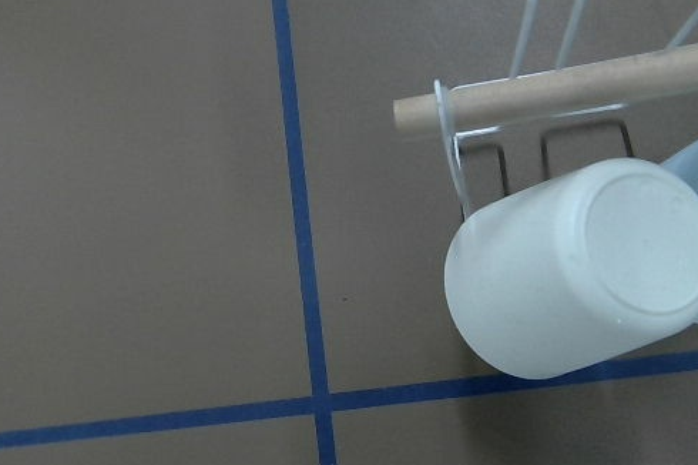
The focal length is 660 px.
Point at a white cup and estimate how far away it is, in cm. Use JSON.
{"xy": [590, 266], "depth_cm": 19.5}
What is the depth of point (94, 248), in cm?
41.5
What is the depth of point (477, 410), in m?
0.355
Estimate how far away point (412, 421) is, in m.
0.361
